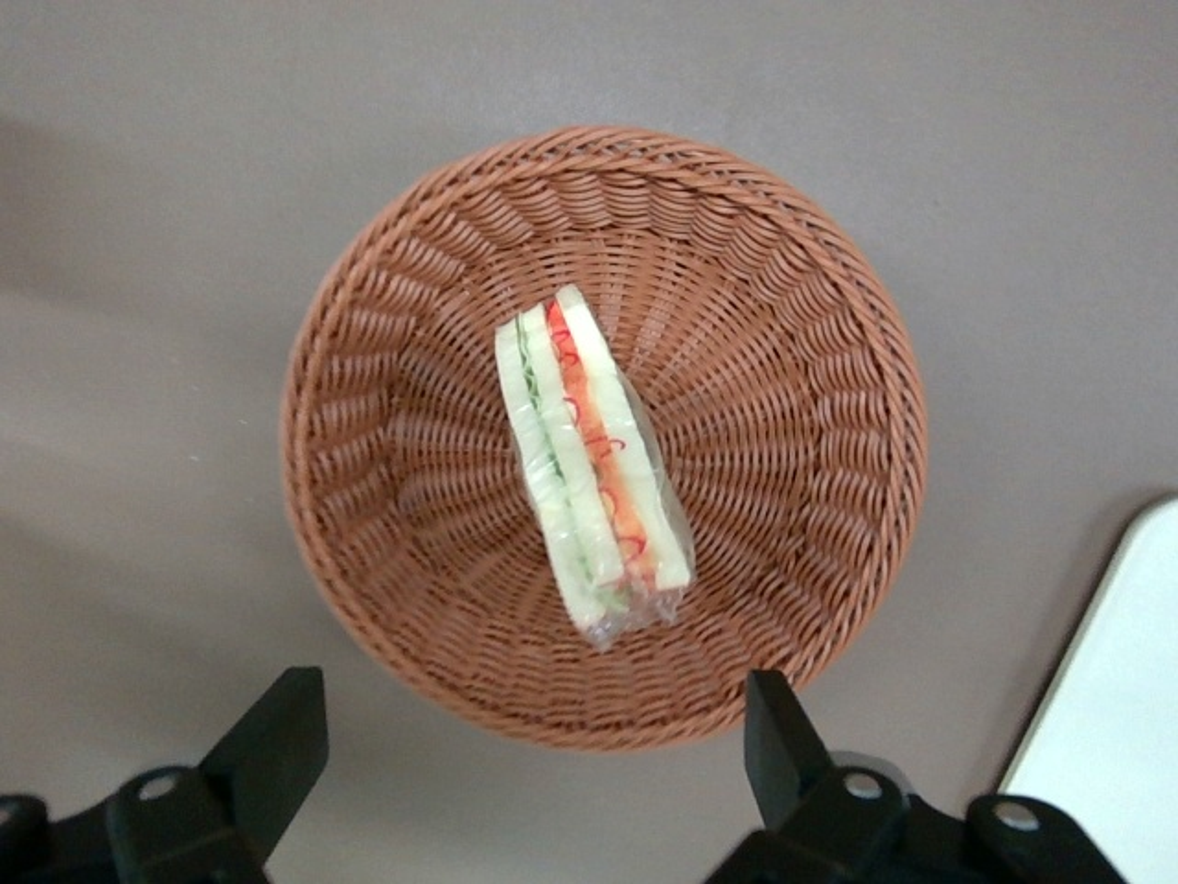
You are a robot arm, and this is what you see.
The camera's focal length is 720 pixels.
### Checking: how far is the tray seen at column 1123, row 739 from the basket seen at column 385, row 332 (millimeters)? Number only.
466

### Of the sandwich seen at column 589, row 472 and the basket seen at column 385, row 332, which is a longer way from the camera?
basket

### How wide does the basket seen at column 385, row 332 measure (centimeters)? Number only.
28.9

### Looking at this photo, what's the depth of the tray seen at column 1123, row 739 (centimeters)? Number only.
40.8

